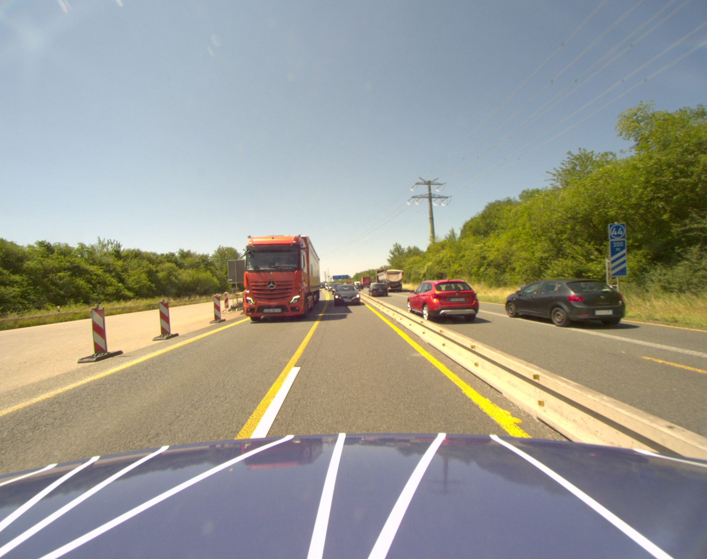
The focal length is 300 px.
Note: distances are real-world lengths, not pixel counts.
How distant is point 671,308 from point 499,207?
36136 mm

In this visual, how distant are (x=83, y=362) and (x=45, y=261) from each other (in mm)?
35072

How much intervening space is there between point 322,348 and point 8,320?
26771mm

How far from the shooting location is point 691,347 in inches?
268

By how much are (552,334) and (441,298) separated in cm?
321

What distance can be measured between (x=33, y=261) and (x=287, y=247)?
3203 cm

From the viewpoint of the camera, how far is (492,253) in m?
27.7

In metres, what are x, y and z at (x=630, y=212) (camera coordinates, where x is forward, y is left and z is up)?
(13.29, -11.92, 2.86)

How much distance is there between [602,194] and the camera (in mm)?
15678

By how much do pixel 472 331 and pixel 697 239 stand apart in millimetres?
10098

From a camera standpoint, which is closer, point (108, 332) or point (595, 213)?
point (108, 332)

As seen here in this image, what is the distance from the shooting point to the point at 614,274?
12468 millimetres

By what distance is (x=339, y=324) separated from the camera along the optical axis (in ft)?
38.6

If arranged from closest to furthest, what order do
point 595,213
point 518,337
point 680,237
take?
point 518,337
point 680,237
point 595,213

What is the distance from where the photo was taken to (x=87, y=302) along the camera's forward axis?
30782 mm

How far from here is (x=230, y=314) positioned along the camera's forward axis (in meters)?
17.8

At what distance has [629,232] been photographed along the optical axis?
15.3 m

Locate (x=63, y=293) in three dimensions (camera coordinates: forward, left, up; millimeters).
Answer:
(28560, 29308, -1457)

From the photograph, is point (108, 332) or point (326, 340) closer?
point (326, 340)

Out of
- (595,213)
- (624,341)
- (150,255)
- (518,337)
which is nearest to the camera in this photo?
(624,341)

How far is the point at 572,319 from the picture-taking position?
27.4 ft

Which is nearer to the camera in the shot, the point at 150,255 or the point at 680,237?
the point at 680,237

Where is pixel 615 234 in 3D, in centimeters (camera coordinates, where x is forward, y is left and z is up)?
(1244, -1055, 181)
